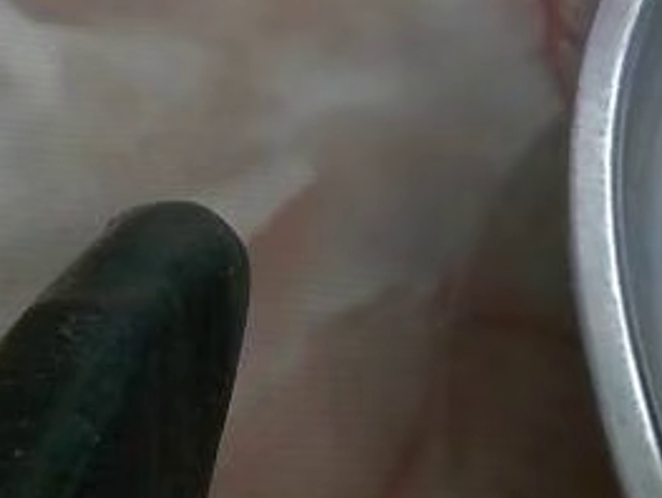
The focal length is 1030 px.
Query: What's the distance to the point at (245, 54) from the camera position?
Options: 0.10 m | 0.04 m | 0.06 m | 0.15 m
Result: 0.15 m
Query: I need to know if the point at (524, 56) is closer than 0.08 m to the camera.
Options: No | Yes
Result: No
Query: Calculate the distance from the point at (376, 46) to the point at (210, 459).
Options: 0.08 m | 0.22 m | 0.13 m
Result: 0.08 m
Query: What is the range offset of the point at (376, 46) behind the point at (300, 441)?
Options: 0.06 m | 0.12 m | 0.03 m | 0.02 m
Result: 0.03 m
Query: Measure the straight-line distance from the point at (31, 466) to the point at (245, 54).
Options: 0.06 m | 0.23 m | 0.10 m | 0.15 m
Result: 0.10 m
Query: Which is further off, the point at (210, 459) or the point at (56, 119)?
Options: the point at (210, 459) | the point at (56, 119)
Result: the point at (56, 119)
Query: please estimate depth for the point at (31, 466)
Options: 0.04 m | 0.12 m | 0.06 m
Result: 0.06 m
